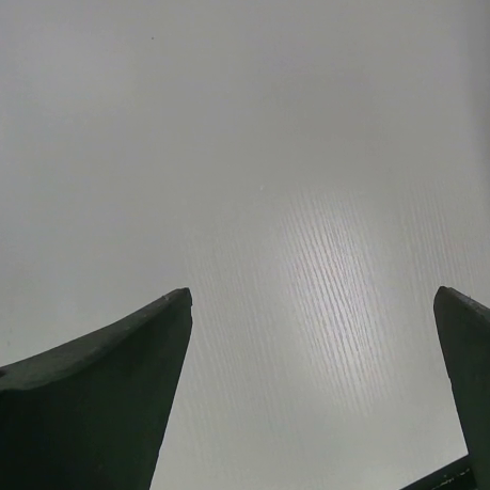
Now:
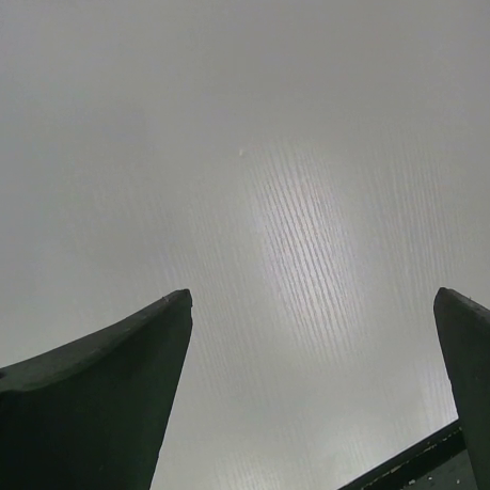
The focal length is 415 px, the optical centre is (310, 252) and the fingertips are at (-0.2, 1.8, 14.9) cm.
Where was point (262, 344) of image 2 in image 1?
[277, 362]
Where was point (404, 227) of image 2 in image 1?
[412, 256]
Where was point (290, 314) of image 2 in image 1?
[304, 335]
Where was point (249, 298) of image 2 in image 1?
[266, 318]
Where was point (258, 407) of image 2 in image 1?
[273, 423]
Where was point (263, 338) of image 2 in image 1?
[278, 357]
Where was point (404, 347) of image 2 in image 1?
[415, 373]
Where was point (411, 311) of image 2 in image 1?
[421, 337]
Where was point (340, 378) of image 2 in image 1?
[352, 400]
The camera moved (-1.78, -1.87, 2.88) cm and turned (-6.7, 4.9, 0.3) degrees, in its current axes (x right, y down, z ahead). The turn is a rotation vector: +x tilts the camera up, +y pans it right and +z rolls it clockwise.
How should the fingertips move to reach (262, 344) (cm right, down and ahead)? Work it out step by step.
In image 1: (277, 362)
Lens distortion: small
Without the rotation = (277, 362) rotated by (6.7, -4.9, -0.3) degrees = (243, 312)
Disparity in y = 312 - 344 = -32 px
Pixels from centre = 312 - 252 = 60 px
Depth = (focal length × move down - pixels from centre × move ahead) / disparity = (415 × (-1.87) - 60 × 2.88) / (-32) = (-776.05 - 172.8) / (-32) = -948.85 / (-32) = 29.7 cm
Right of the camera = (x - centre x) × depth / focal length = (262 - 310) × 29.7 / 415 = -3.4 cm
Down from the camera = (y - centre y) × depth / focal length = (344 - 252) × 29.7 / 415 = 6.6 cm
Offset = (right, down, depth) - fingertips = (-3.4, 6.6, 29.7) - (-0.2, 1.8, 14.9) = (-3.2, 4.8, 14.8) cm
Between the fingers? no
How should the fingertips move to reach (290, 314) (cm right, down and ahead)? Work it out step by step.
In image 1: (304, 335)
Lens distortion: small
Without the rotation = (304, 335) rotated by (6.7, -4.9, -0.3) degrees = (269, 286)
Disparity in y = 286 - 314 = -28 px
Pixels from centre = 286 - 252 = 34 px
Depth = (focal length × move down - pixels from centre × move ahead) / disparity = (415 × (-1.87) - 34 × 2.88) / (-28) = (-776.05 - 97.92) / (-28) = -873.97 / (-28) = 31.2 cm
Right of the camera = (x - centre x) × depth / focal length = (290 - 310) × 31.2 / 415 = -1.5 cm
Down from the camera = (y - centre y) × depth / focal length = (314 - 252) × 31.2 / 415 = 4.7 cm
Offset = (right, down, depth) - fingertips = (-1.5, 4.7, 31.2) - (-0.2, 1.8, 14.9) = (-1.3, 2.9, 16.3) cm
Between the fingers? no
